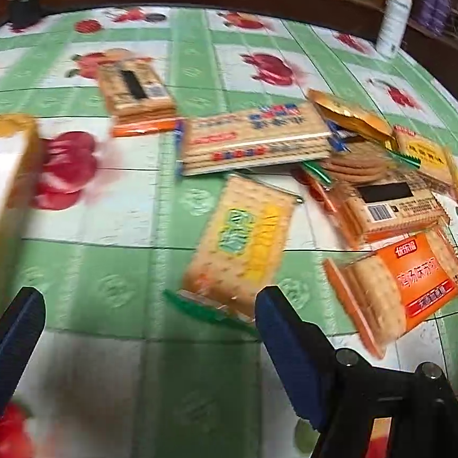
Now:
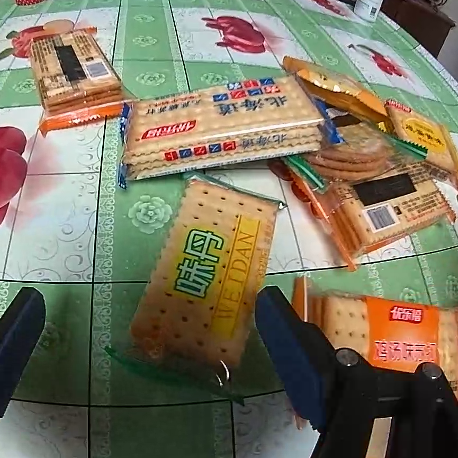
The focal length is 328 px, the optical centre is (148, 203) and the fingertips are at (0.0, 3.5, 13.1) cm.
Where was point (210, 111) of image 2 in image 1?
[247, 126]
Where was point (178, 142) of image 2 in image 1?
[222, 147]
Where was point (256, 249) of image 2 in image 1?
[279, 226]
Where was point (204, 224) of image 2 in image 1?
[240, 206]
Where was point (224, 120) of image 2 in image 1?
[257, 133]
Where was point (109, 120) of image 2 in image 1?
[166, 132]
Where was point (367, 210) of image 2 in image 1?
[368, 206]
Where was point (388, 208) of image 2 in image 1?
[387, 206]
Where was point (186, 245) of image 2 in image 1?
[226, 219]
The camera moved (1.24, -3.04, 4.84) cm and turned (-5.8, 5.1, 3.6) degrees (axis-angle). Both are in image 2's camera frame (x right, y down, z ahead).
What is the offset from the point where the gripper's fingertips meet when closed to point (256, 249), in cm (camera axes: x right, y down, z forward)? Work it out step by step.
Same point in image 1: (279, 226)
Lens distortion: small
Without the rotation = (279, 226) rotated by (5.8, -5.1, -3.6) degrees = (246, 185)
Disparity in y = 185 − 249 = -64 px
Pixels from centre = 185 − 203 = -18 px
Depth = (focal length × move down − pixels from centre × move ahead) ÷ disparity = (328 × (-3.04) − (-18) × 4.84) ÷ (-64) = (-997.12 − (-87.12)) ÷ (-64) = -910 ÷ (-64) = 14.2 cm
Right of the camera ≈ 4.9 cm
Down from the camera ≈ 2.1 cm
Offset = (right, down, depth) − fingertips = (4.9, 2.1, 14.2) − (0.0, 3.5, 13.1) = (4.9, -1.4, 1.1) cm
Would the fingertips close on that exact spot? maybe
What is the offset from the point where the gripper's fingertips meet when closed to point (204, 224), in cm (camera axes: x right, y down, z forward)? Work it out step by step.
Same point in image 1: (240, 206)
Lens distortion: small
Without the rotation = (240, 206) rotated by (5.8, -5.1, -3.6) degrees = (209, 168)
Disparity in y = 168 − 224 = -56 px
Pixels from centre = 168 − 203 = -35 px
Depth = (focal length × move down − pixels from centre × move ahead) ÷ disparity = (328 × (-3.04) − (-35) × 4.84) ÷ (-56) = (-997.12 − (-169.4)) ÷ (-56) = -827.72 ÷ (-56) = 14.8 cm
Right of the camera = (x − centre x) × depth ÷ focal length = (204 − 148) × 14.8 ÷ 328 = 2.5 cm
Down from the camera = (y − centre y) × depth ÷ focal length = (224 − 203) × 14.8 ÷ 328 = 0.9 cm
Offset = (right, down, depth) − fingertips = (2.5, 0.9, 14.8) − (0.0, 3.5, 13.1) = (2.5, -2.6, 1.7) cm
Would the fingertips close on that exact spot? no
